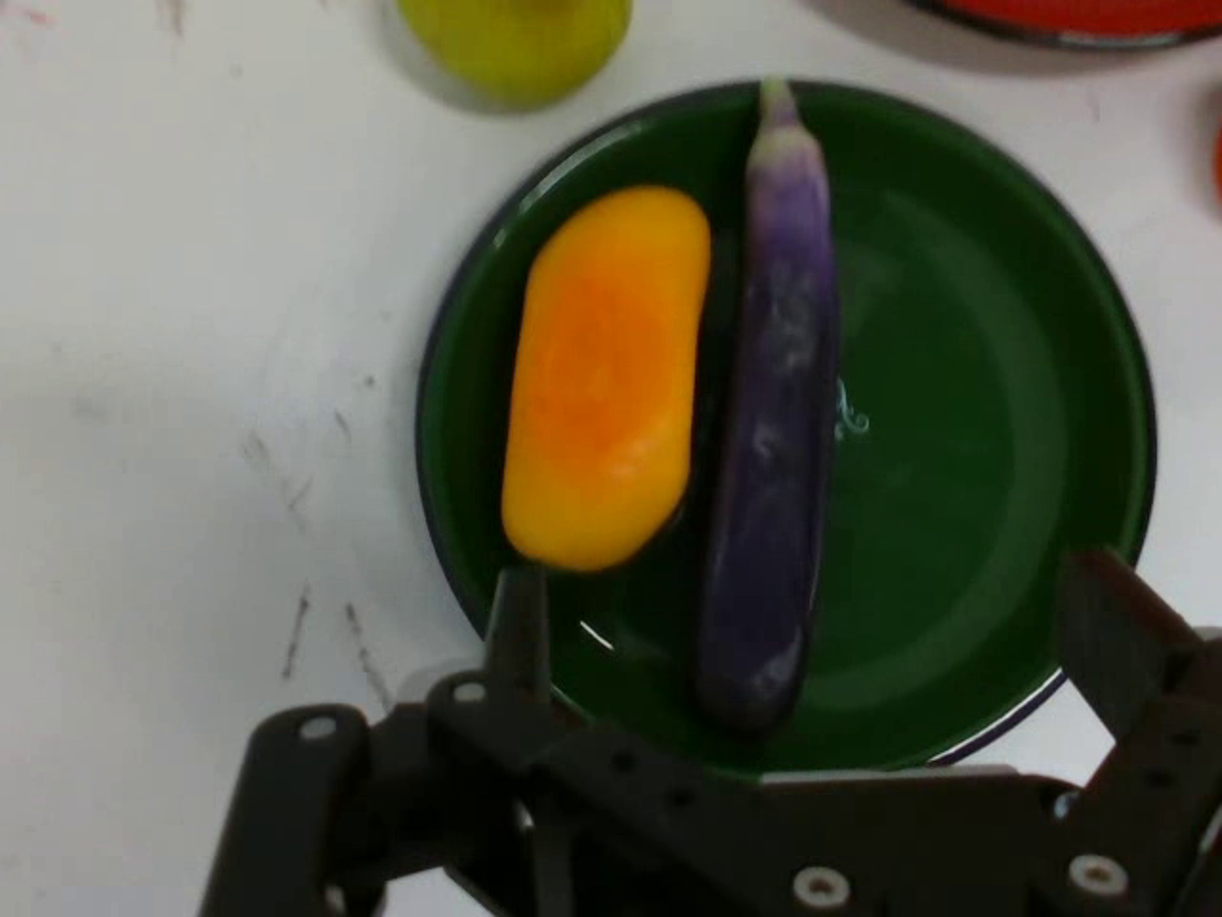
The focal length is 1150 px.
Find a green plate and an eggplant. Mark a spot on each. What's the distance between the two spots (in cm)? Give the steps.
Green plate: at (993, 480), depth ≈ 36.7 cm
Eggplant: at (774, 423), depth ≈ 33.5 cm
Offset across the image ≈ 7.6 cm
Depth offset = 36.7 − 33.5 = 3.2 cm
Distance = √(offset across the image² + depth offset²) = √(7.6² + 3.2²) = 8.2 cm
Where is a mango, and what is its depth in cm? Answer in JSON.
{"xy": [606, 375], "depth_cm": 33.4}
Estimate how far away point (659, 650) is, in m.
0.36
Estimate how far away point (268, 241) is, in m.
0.40
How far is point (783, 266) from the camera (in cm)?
34.2
